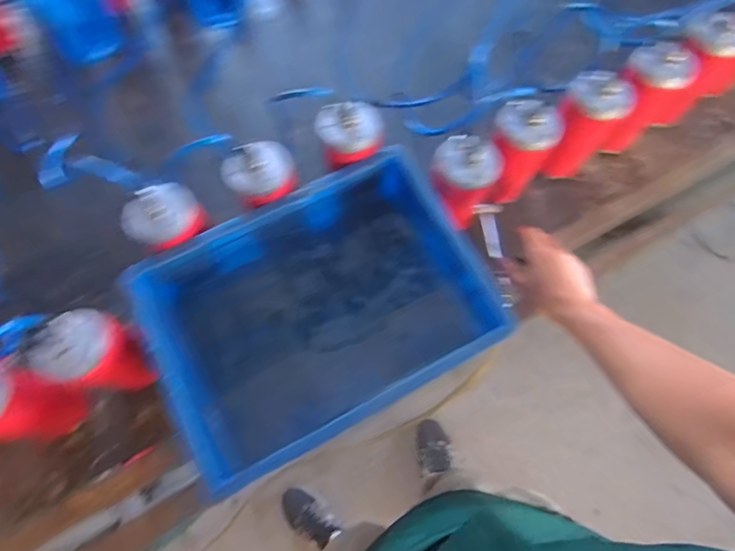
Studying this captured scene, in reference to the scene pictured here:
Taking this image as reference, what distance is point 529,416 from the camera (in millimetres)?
1303

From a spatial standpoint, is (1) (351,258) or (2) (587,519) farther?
(2) (587,519)

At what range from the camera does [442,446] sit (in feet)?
4.22

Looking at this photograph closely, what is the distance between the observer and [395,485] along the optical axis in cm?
124.4

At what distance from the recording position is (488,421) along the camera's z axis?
4.328 ft

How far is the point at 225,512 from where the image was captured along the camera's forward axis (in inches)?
49.00

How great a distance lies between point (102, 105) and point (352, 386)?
2.057 ft

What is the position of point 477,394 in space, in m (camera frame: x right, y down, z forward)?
(0.338, 0.366, 1.330)

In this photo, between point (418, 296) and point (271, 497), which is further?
point (271, 497)

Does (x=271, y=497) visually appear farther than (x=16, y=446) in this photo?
Yes

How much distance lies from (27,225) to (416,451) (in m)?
1.09

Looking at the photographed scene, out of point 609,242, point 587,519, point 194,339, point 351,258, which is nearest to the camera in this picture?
point 194,339

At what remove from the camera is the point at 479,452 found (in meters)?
1.30

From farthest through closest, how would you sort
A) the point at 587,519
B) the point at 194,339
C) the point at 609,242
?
the point at 609,242 → the point at 587,519 → the point at 194,339

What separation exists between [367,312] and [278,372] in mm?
149

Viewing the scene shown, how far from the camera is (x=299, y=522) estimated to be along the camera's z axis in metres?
1.21

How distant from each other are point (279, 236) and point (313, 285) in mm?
84

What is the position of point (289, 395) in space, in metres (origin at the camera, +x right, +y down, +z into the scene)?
(-0.108, 0.166, 0.598)

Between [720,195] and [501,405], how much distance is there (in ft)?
3.02

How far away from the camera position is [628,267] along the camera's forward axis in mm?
1808

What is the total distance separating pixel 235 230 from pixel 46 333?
0.24 m

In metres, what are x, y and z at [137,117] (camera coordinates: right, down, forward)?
(-0.408, -0.280, 0.767)

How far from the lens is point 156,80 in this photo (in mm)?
781
